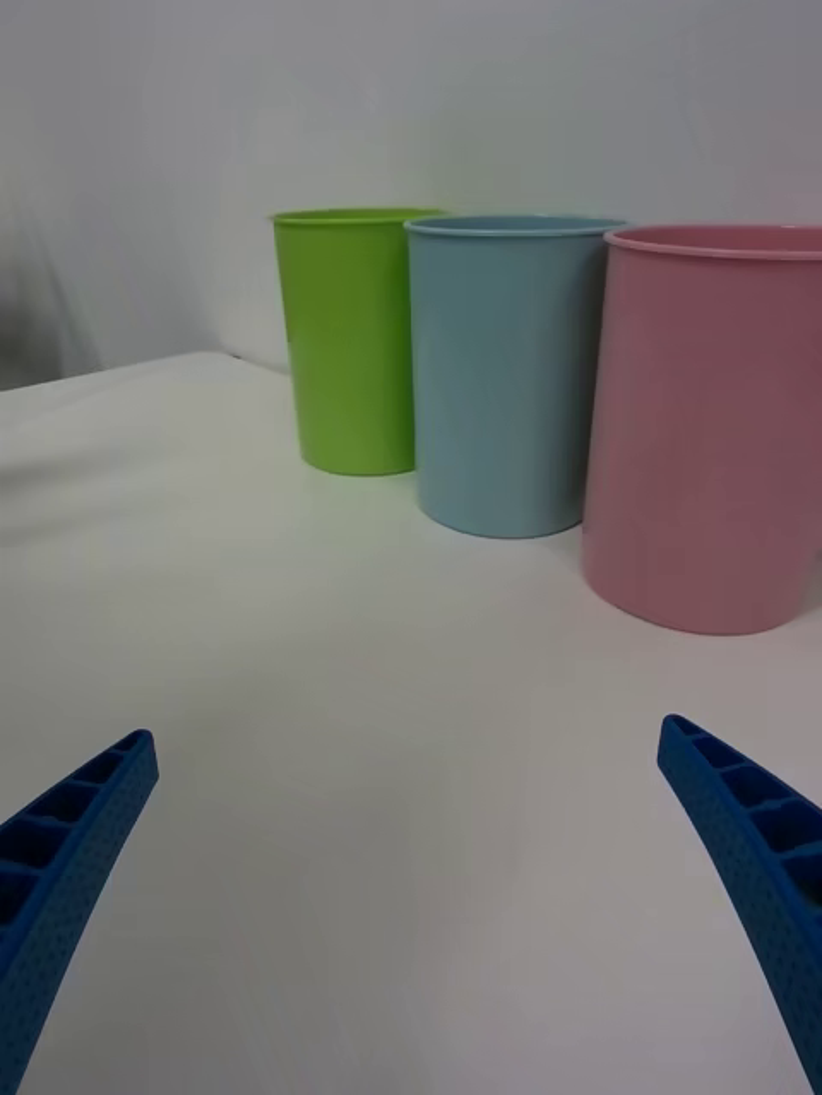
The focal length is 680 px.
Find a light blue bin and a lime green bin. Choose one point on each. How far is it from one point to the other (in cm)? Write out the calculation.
Light blue bin: pixel (509, 385), depth ≈ 46.8 cm
Lime green bin: pixel (353, 344), depth ≈ 57.4 cm
Difference across the image ≈ 13.1 cm
Depth difference = 57.4 − 46.8 = 10.6 cm
Total distance = √(difference across the image² + depth difference²) = √(13.1² + 10.6²) = 16.9 cm
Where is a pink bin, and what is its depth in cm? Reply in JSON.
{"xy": [706, 445], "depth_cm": 36.4}
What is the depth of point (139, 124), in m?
0.992
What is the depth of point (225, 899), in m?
0.274
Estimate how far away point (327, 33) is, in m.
0.669
